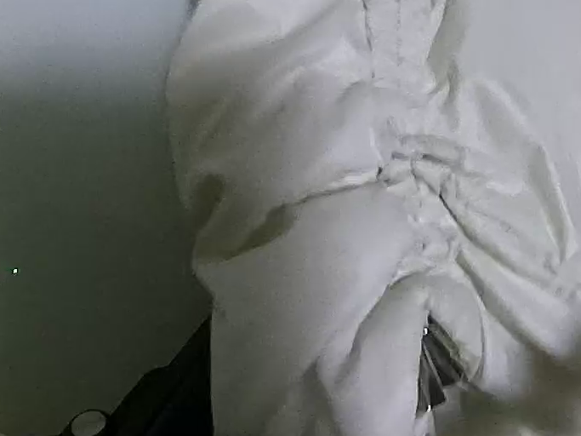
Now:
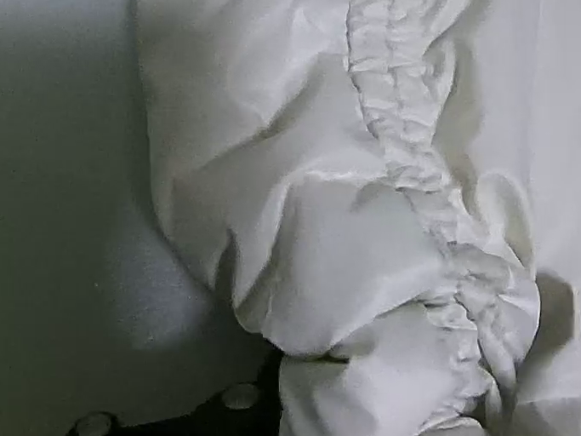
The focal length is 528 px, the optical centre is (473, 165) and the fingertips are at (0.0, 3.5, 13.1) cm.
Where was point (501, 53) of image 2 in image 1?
out of view
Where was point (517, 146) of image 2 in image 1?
[519, 70]
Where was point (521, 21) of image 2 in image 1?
out of view
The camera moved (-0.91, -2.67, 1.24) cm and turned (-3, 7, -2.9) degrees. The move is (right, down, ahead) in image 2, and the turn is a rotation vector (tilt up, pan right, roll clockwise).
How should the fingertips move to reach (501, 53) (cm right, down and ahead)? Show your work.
Match in image 1: out of view, so can't triangulate
Estimated depth ~ 11.9 cm
Right of the camera = (x - centre x) * depth / focal length = (501 - 473) * 11.9 / 528 = 0.6 cm
Down from the camera = (y - centre y) * depth / focal length = (53 - 165) * 11.9 / 528 = -2.5 cm
Offset = (right, down, depth) - fingertips = (0.6, -2.5, 11.9) - (0.0, 3.5, 13.1) = (0.6, -6.0, -1.2) cm
Would the fingertips close on that exact spot? no
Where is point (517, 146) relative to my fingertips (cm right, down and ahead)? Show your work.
Match in image 1: (519, 70)
Lens distortion: small
Corrected for the turn = (519, 70) rotated by (3, -7, 2.9) degrees = (460, 42)
Shift in y = 42 - 146 = -104 px
Pixels from centre = 42 - 165 = -123 px
Depth = (focal length * move down - pixels from centre * move ahead) / shift = (528 * (-2.67) - (-123) * 1.24) / (-104) = (-1409.76 - (-152.52)) / (-104) = -1257.24 / (-104) = 12.1 cm
Right of the camera = (x - centre x) * depth / focal length = (517 - 473) * 12.1 / 528 = 1.0 cm
Down from the camera = (y - centre y) * depth / focal length = (146 - 165) * 12.1 / 528 = -0.4 cm
Offset = (right, down, depth) - fingertips = (1.0, -0.4, 12.1) - (0.0, 3.5, 13.1) = (1.0, -3.9, -1.0) cm
Would the fingertips close on that exact spot? no
